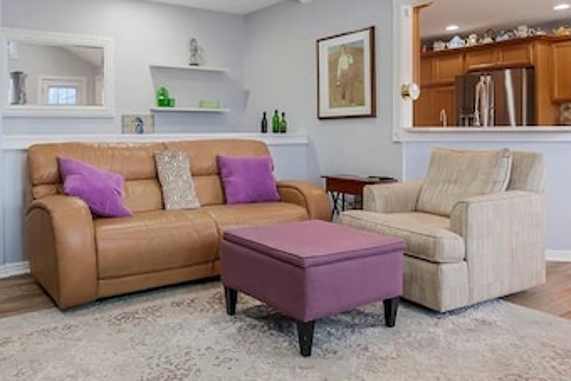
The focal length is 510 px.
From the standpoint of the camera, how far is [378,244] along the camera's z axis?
8.69ft

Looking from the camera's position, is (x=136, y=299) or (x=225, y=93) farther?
(x=225, y=93)

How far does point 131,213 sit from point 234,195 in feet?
2.92

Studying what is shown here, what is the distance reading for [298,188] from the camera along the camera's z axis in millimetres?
4082

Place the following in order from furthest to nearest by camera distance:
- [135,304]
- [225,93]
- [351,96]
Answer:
1. [225,93]
2. [351,96]
3. [135,304]

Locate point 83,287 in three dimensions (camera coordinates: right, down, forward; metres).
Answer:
(-1.16, 0.55, 2.88)

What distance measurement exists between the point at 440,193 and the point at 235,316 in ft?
5.28

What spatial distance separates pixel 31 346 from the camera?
2439 mm

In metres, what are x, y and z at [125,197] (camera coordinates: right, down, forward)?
(-1.18, 0.05, 3.64)

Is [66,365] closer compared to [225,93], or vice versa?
[66,365]

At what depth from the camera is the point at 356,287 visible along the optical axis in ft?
8.39

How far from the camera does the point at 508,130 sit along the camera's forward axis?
423 centimetres

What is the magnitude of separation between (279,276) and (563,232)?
282cm

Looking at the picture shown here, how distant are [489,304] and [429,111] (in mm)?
5404

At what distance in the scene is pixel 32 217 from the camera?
127 inches

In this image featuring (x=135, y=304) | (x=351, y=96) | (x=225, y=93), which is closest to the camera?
(x=135, y=304)

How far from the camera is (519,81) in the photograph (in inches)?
264

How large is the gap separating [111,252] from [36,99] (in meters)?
2.50

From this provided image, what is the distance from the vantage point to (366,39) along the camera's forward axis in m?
4.62

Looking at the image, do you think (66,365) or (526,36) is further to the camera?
(526,36)

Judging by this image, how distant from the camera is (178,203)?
375 cm

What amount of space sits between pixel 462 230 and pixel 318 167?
2.49 m

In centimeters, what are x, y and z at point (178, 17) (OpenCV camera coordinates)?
(-123, -198, 556)
